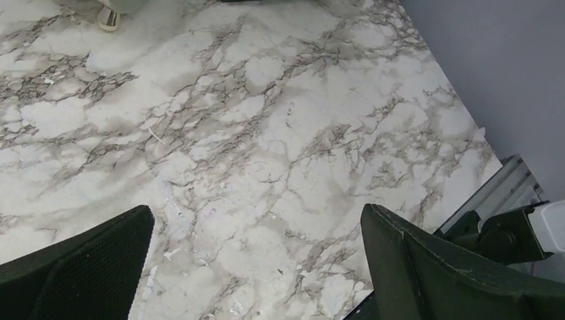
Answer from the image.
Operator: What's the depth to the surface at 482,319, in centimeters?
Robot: 6.7 centimeters or so.
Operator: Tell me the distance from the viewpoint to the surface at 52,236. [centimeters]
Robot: About 33.6 centimeters.
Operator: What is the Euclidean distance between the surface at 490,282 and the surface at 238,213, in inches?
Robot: I get 14.7 inches.
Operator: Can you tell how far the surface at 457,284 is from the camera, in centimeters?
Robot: Roughly 7.6 centimeters from the viewpoint.
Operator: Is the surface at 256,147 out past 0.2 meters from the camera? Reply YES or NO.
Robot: YES
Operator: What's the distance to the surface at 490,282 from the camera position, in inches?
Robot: Depth: 2.8 inches.
